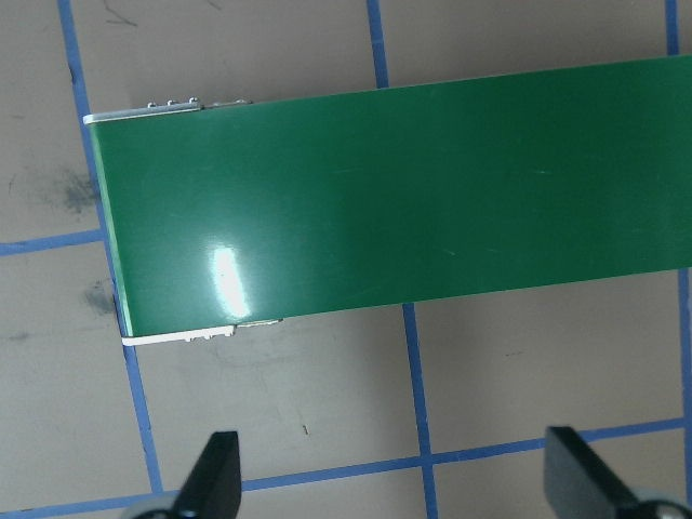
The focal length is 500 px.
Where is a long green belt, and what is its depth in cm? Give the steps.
Pixel: (263, 211)
Opposite edges: (390, 88), (415, 300)
Size in the image = sqrt((415 - 390)^2 + (300 - 88)^2) = 213 px
Real size: about 14.9 cm
Depth = focal length * real size / size in the image = 500 * 14.9 / 213 = 35.0 cm
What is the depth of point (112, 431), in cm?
43.5
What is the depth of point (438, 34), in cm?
40.4
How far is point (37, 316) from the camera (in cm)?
42.1
